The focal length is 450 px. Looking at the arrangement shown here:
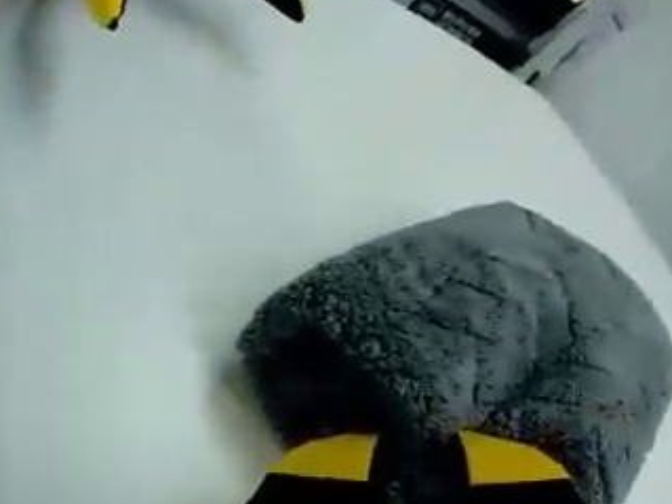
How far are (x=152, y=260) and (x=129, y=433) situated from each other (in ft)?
0.206

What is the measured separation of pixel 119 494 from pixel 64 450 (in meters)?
0.019

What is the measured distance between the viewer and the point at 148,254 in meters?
0.152

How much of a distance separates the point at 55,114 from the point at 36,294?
0.278 feet

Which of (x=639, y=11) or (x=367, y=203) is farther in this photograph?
(x=639, y=11)

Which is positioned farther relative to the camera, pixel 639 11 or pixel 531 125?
pixel 639 11

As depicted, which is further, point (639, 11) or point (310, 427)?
point (639, 11)

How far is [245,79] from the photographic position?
0.255m

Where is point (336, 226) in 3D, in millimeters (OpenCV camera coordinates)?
(0, -12, 221)

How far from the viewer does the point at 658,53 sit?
185.6 cm

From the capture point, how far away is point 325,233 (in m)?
0.213

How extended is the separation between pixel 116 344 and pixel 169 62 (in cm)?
16.7

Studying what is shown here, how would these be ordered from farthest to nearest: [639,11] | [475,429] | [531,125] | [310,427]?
1. [639,11]
2. [531,125]
3. [310,427]
4. [475,429]

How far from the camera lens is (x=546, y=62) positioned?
2.106 meters

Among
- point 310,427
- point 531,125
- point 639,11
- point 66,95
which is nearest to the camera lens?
point 310,427

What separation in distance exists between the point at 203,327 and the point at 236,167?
3.42 inches

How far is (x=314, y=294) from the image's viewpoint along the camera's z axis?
5.02 inches

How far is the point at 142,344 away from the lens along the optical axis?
0.132 meters

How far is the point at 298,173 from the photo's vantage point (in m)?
0.229

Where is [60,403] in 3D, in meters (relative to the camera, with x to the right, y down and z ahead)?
(-0.081, 0.043, 0.105)

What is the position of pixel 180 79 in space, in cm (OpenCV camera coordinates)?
(-8.7, -9.1, 21.9)

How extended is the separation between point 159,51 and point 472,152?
292 millimetres

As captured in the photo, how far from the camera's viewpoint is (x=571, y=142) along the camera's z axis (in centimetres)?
80.5
